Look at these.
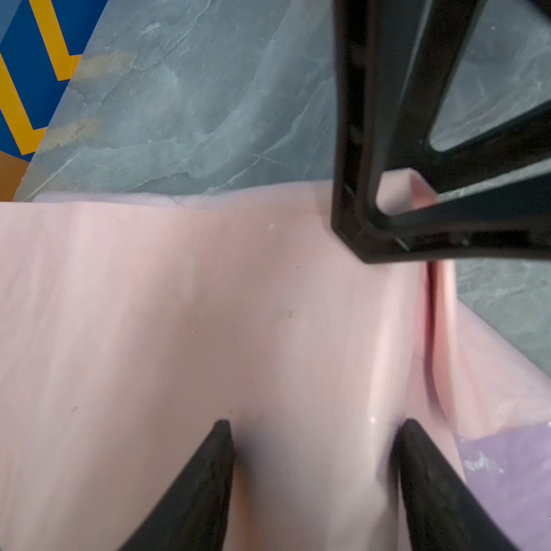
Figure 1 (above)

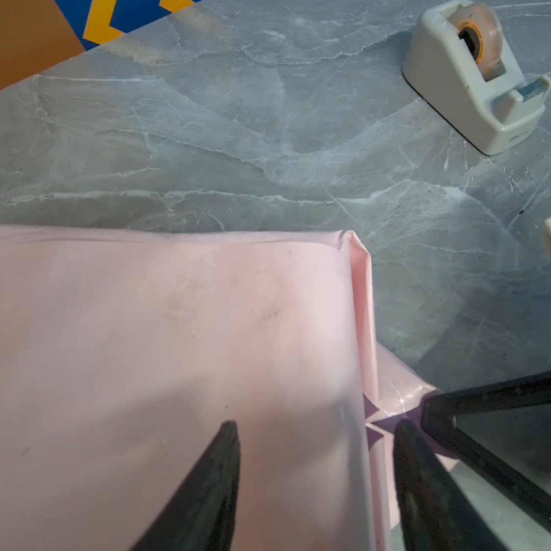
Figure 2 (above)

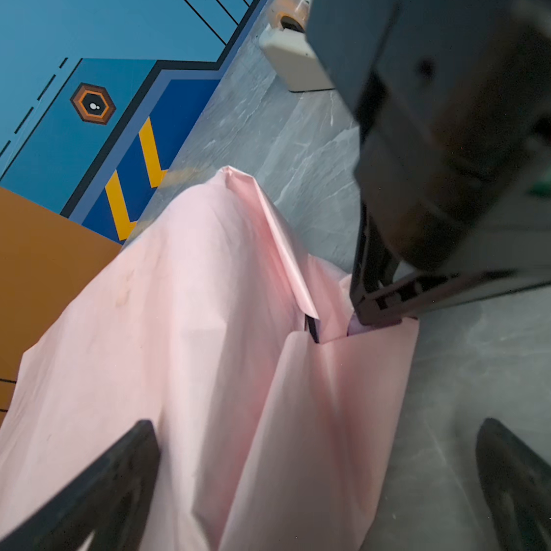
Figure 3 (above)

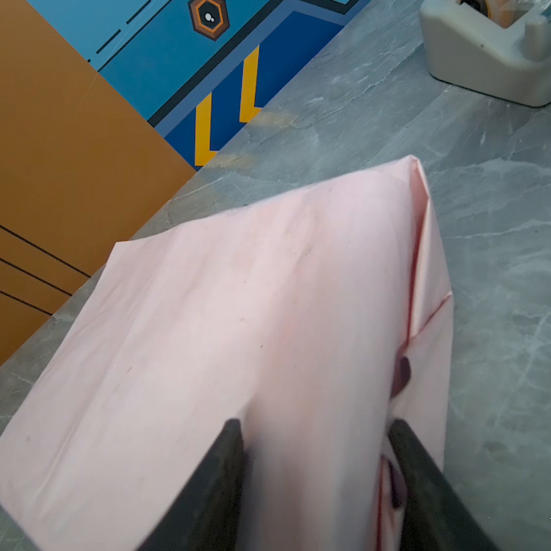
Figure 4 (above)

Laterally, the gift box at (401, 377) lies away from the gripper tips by 0.024 metres right.
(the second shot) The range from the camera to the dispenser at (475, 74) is 0.250 metres.
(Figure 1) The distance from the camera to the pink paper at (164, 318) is 0.115 metres.
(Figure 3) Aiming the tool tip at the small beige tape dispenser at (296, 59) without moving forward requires 0.014 metres left and 0.098 metres up.
